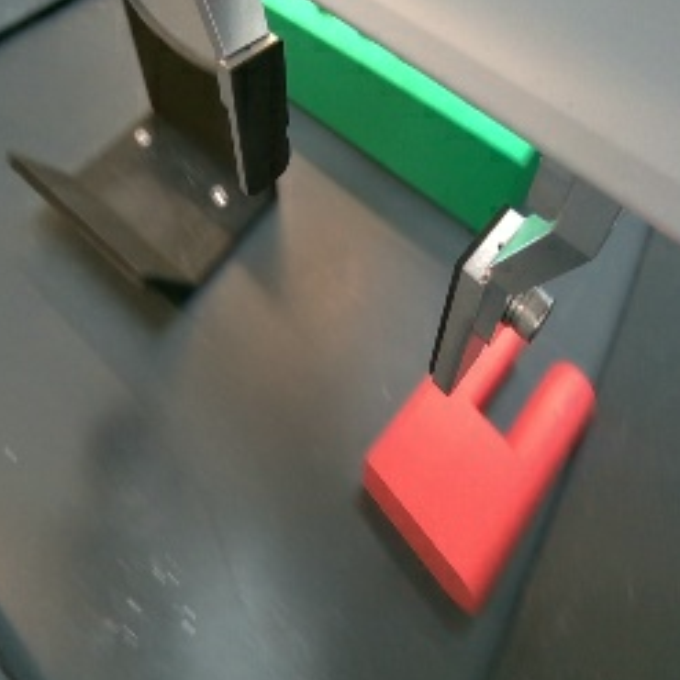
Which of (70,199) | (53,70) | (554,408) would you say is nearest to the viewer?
(554,408)

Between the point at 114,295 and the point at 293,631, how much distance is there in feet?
0.574

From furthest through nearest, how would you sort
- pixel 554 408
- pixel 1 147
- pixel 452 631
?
pixel 1 147 → pixel 554 408 → pixel 452 631

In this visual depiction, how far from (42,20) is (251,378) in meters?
0.355

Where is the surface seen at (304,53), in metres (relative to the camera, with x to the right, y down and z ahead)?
(-0.025, -0.152, 0.301)

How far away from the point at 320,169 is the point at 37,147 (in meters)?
0.209

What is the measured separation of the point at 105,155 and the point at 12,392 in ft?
0.453

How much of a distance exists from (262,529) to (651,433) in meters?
0.175

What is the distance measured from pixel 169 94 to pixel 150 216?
7.1 cm

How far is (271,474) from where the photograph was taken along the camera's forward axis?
20.7 cm

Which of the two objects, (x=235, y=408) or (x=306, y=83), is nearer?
(x=235, y=408)

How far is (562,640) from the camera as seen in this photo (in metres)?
0.160

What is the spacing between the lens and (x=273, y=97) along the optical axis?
0.541ft

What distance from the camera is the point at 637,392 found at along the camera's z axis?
0.207 m

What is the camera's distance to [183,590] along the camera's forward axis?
0.184 m

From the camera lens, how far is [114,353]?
23.4 centimetres

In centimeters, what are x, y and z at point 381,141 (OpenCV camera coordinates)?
(2.8, -10.2, 29.4)

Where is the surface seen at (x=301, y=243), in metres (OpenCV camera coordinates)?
(-0.025, -0.046, 0.272)

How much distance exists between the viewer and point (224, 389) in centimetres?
22.6

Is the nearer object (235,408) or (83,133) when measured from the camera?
(235,408)

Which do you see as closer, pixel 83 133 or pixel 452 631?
pixel 452 631

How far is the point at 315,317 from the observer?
248 millimetres

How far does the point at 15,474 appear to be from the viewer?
0.203m
